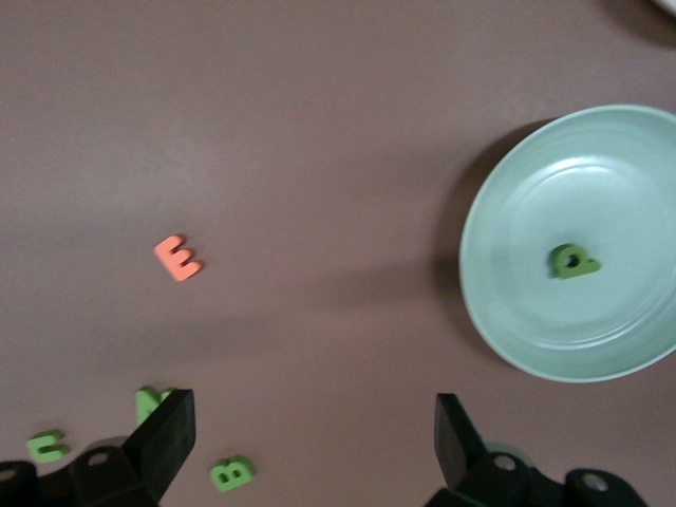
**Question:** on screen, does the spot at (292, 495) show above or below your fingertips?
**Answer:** In the photo, the spot at (292, 495) is below the fingertips.

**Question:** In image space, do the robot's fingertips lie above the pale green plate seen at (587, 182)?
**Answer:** No.

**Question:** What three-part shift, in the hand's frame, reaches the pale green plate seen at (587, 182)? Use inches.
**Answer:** I'd say 7.5 inches to the right, 4.2 inches up and 5.6 inches forward.

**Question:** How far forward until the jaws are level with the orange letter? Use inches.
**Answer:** The orange letter: 5.6 inches.

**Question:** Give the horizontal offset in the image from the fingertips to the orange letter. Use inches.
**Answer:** Roughly 4.4 inches to the left for the orange letter.

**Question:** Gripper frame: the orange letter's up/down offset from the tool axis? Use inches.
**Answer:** Approximately 1.9 inches up.

